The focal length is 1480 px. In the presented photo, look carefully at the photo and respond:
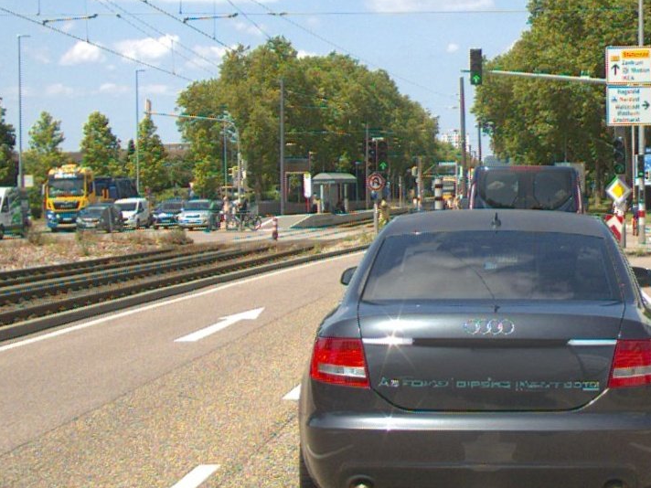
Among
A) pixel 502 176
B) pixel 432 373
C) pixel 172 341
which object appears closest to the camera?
pixel 432 373

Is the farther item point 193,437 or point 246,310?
point 246,310

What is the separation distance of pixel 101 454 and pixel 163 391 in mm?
2909

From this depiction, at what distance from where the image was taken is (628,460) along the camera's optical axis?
6195mm

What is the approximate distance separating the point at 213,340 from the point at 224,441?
22.8ft

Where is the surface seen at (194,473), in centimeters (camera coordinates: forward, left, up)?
(839, 71, -121)

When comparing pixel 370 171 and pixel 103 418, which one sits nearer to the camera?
pixel 103 418

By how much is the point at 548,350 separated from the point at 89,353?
373 inches

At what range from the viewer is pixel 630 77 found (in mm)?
46466

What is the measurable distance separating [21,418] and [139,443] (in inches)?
62.5

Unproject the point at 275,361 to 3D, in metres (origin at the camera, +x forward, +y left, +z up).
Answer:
(14.15, 0.45, -1.05)

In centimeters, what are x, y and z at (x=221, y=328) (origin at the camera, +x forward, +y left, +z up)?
(1780, 120, -94)

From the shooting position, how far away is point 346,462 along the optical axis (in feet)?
20.5

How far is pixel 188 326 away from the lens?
1812 centimetres

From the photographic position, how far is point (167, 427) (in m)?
10.1

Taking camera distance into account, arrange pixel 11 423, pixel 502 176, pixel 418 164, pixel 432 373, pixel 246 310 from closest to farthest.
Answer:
pixel 432 373
pixel 11 423
pixel 246 310
pixel 502 176
pixel 418 164

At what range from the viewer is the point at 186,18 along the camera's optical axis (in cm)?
3389

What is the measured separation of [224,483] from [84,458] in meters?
1.30

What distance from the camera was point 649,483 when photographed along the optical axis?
6.29m

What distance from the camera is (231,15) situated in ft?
111

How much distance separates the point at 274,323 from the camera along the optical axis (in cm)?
1841

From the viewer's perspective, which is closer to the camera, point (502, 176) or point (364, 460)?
point (364, 460)

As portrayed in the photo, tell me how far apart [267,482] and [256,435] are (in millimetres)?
1478
